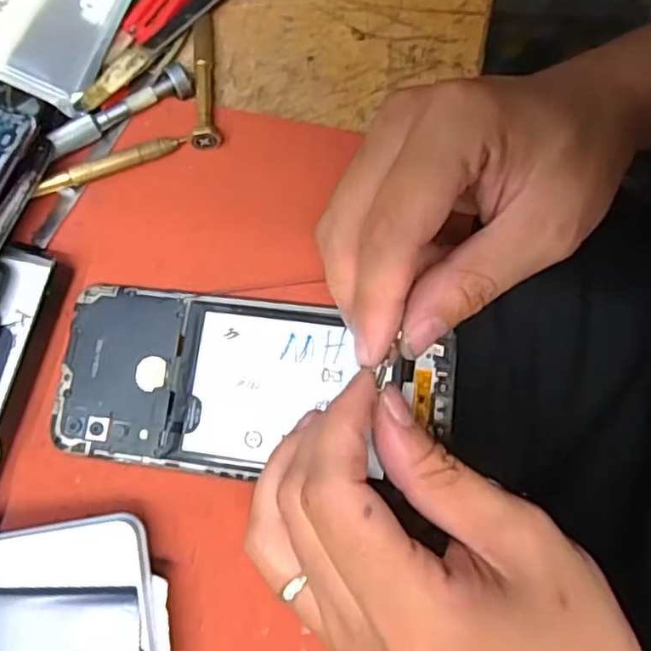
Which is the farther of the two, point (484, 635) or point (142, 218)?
point (142, 218)

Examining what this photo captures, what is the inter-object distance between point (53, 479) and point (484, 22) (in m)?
0.28

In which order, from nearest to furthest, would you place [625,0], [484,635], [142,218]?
[484,635]
[142,218]
[625,0]

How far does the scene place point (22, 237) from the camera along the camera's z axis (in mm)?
288

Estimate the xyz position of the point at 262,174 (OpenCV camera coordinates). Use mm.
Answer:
(-30, -70, 296)

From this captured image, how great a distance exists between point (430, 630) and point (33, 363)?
0.637 ft

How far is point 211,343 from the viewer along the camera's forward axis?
27.0 cm

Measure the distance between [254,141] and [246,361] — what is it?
0.10 m

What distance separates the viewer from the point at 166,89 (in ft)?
0.97

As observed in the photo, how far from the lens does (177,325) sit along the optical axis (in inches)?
10.74

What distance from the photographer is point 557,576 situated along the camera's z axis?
20.8cm

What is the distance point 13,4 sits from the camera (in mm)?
290

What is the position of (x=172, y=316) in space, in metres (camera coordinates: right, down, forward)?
(-0.066, -0.004, 0.273)

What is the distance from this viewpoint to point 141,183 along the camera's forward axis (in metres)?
0.30

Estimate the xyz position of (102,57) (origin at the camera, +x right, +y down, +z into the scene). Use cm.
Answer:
(-11.0, -13.2, 30.4)

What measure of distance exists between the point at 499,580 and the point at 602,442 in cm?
23.4

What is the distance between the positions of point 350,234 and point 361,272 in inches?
0.70

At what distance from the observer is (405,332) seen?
0.23 metres

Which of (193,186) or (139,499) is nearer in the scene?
(139,499)

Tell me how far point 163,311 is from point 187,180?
66 mm

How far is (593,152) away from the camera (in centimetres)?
23.2

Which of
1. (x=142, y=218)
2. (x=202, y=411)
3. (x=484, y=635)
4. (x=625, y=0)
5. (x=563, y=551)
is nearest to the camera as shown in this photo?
(x=484, y=635)

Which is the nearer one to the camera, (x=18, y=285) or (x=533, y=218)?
(x=533, y=218)
